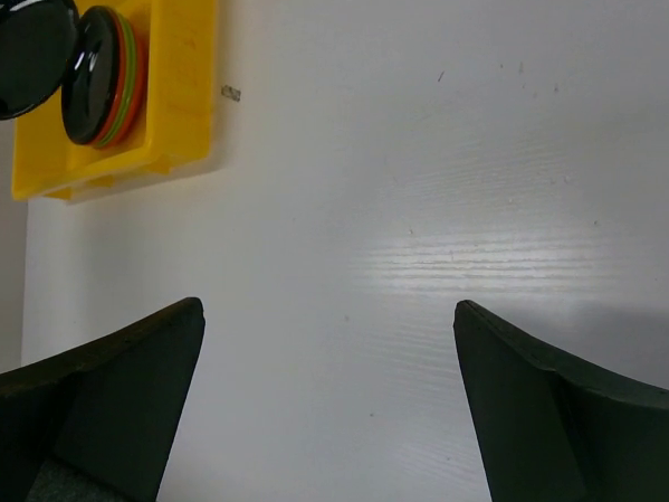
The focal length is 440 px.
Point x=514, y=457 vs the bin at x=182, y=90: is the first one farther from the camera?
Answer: no
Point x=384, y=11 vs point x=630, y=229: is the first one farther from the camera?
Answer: yes
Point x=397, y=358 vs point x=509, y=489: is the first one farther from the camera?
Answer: yes
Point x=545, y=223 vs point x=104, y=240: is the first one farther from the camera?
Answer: no
